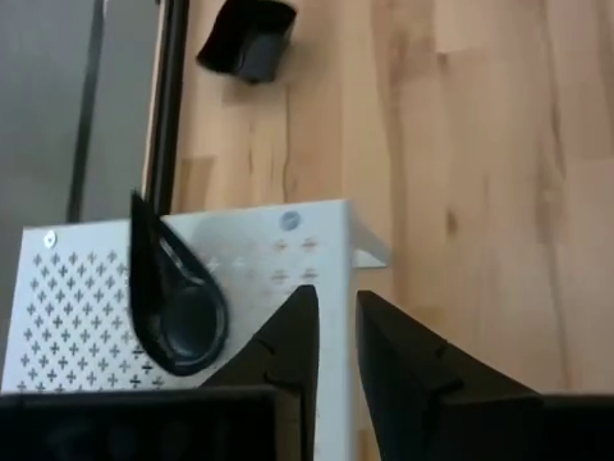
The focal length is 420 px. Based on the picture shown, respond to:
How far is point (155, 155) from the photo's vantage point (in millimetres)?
434

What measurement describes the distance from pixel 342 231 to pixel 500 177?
19.1 cm

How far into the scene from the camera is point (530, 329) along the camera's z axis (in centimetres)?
30.4

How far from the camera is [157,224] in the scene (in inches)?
8.40

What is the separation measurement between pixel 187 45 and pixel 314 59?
161 mm

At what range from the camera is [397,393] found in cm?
7.2

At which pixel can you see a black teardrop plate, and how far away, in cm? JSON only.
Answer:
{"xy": [177, 301], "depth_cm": 20.8}

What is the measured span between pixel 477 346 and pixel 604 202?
0.140 m

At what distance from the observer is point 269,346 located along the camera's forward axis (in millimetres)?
72

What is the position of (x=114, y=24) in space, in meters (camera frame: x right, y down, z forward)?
(-0.852, -0.907, 1.810)

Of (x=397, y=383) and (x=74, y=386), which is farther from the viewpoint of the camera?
(x=74, y=386)

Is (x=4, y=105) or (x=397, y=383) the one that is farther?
(x=4, y=105)

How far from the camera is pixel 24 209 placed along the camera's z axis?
1.768 metres

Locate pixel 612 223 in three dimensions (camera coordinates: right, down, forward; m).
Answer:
(0.220, -0.005, 0.300)

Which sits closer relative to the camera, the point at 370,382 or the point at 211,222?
the point at 370,382

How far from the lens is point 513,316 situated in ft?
1.013

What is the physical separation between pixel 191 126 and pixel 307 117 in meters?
0.134

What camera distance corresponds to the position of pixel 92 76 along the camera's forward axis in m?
1.793
